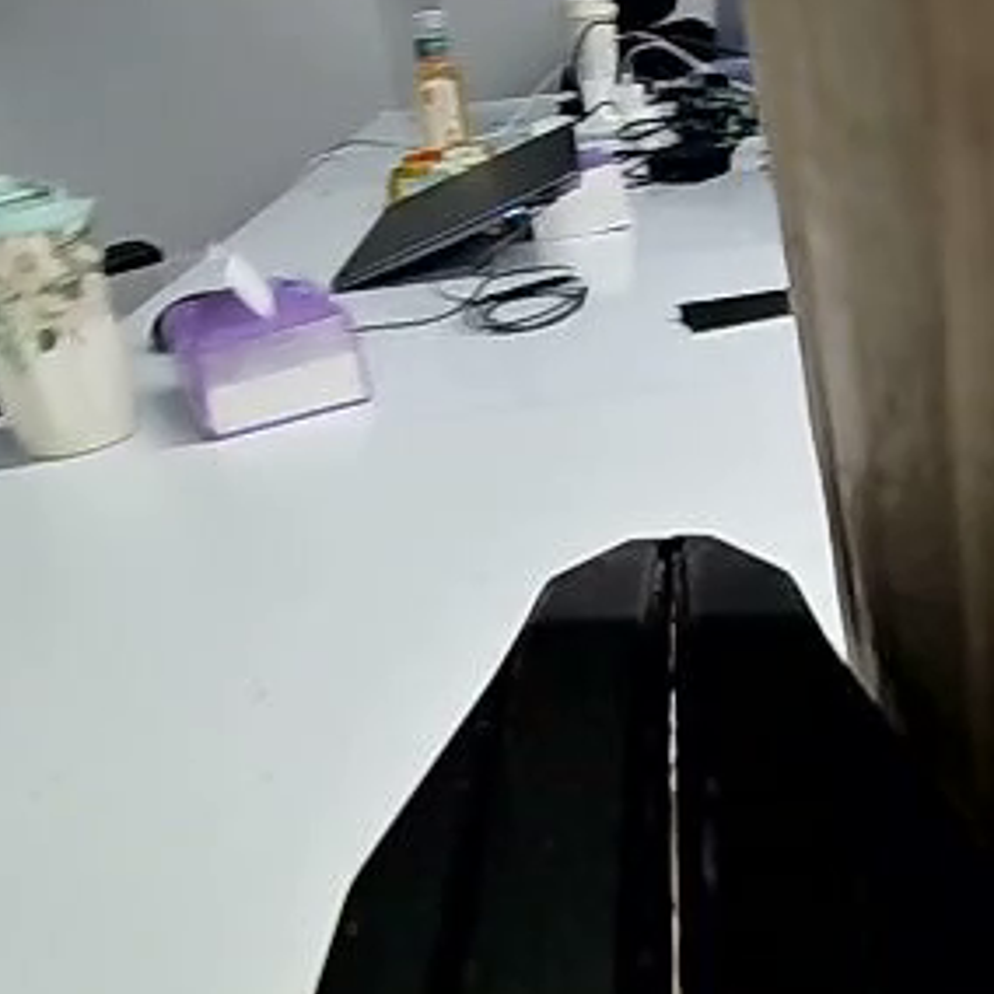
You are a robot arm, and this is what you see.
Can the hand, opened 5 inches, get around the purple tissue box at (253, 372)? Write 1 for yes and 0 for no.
1
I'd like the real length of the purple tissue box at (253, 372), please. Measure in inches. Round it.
4 inches, roughly.
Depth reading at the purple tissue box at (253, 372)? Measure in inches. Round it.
Approximately 25 inches.
